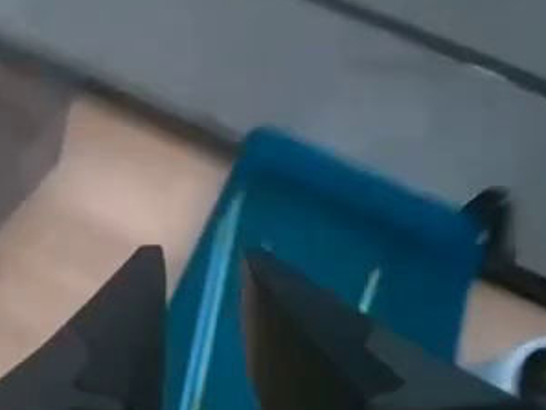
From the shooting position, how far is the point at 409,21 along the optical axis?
1.94 metres

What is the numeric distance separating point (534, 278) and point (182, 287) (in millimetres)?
280

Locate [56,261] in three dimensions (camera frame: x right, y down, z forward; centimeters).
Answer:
(-16.4, 4.4, 43.5)

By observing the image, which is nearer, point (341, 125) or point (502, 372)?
point (502, 372)

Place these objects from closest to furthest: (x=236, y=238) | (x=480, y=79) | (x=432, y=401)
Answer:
(x=432, y=401)
(x=236, y=238)
(x=480, y=79)

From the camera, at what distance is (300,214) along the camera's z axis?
20.16 inches

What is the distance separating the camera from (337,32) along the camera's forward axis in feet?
6.04

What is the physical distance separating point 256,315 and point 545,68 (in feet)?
6.93

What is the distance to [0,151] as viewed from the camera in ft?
1.50

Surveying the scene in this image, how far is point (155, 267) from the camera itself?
0.09 m

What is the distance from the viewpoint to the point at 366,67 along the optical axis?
5.924 ft

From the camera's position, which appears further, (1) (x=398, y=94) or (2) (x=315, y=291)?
(1) (x=398, y=94)

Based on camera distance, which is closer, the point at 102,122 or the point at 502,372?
the point at 502,372

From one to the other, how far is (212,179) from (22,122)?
0.17 m

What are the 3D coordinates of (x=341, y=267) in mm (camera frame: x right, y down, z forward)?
(52, 49, 501)

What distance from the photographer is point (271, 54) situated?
173.1 cm

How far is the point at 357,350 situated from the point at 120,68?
1596mm

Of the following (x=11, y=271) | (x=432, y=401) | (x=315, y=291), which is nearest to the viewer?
(x=432, y=401)

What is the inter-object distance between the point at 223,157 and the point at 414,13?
5.335 ft

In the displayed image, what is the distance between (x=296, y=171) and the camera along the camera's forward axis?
20.22 inches

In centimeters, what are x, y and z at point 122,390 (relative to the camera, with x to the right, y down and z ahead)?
(-1.5, 1.9, 6.0)

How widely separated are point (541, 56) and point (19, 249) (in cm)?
194.7

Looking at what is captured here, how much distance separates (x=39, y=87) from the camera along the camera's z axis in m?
0.49
